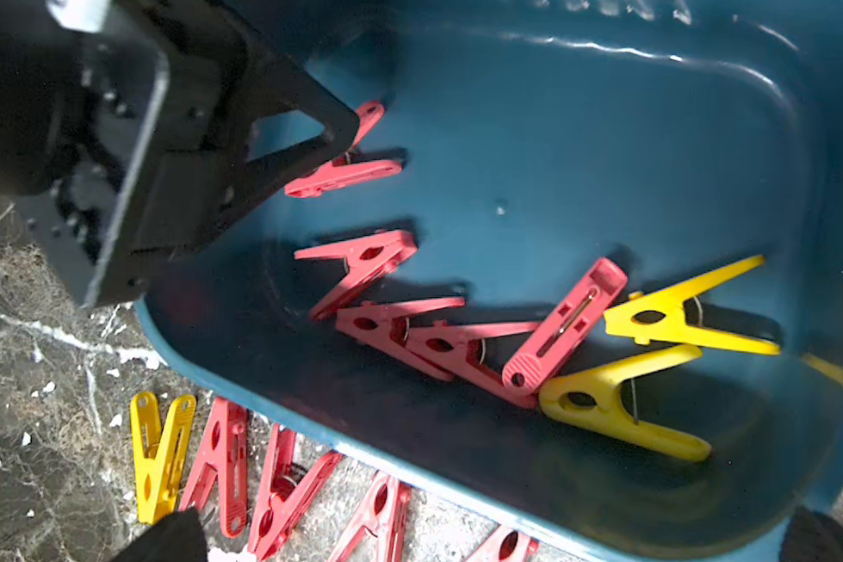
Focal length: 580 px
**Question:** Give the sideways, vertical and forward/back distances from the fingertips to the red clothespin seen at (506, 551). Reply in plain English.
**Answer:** 0.2 inches to the right, 4.5 inches down and 3.0 inches forward, relative to the hand.

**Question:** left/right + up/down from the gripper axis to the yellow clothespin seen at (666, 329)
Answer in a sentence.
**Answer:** To center the yellow clothespin seen at (666, 329) on the tool axis, the gripper moves 2.4 inches to the right and 1.5 inches down.

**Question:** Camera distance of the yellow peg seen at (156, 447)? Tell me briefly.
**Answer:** Depth: 11.1 inches.

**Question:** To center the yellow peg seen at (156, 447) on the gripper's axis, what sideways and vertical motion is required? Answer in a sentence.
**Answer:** To line the gripper up with the yellow peg seen at (156, 447) in its own frame, it should move 6.4 inches to the left and 5.4 inches down.

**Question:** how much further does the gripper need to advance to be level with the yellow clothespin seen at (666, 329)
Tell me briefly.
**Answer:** Estimated 3.9 inches.

